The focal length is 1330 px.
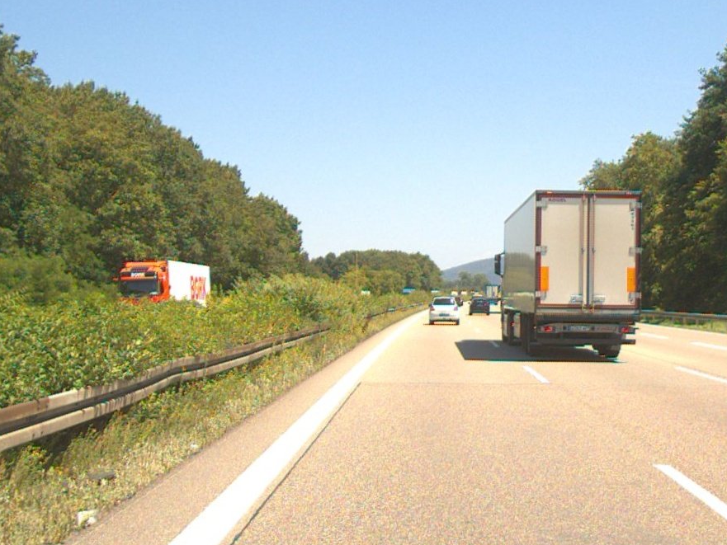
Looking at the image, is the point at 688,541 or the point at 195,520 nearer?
the point at 688,541

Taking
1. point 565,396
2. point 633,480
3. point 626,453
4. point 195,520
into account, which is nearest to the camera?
point 195,520

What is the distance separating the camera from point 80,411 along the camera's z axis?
37.7 ft

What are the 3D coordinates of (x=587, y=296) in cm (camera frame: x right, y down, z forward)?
(529, 54, 3108)

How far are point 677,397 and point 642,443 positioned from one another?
21.5ft

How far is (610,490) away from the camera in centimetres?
1055

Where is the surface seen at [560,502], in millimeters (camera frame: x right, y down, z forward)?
(1470, 1640, 9860)

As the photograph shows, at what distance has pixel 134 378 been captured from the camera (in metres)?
13.3

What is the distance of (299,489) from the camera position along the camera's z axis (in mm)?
10560

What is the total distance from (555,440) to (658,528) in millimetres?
5391

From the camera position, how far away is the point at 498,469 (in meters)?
11.7

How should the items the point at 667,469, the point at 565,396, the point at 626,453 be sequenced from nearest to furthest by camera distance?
the point at 667,469
the point at 626,453
the point at 565,396

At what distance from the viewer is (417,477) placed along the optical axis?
1135 cm

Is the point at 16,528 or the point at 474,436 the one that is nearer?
the point at 16,528

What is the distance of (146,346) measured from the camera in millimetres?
13682

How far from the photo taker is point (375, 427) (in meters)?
15.6

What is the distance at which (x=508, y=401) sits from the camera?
1926cm

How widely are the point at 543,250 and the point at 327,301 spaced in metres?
7.47

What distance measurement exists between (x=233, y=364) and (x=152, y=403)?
6.01m

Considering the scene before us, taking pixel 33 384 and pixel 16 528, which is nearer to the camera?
pixel 16 528

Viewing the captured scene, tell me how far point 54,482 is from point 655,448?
21.6 ft

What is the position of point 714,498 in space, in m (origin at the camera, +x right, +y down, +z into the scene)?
(2.70, 1.66, 10.08)

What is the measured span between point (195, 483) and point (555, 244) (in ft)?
70.1
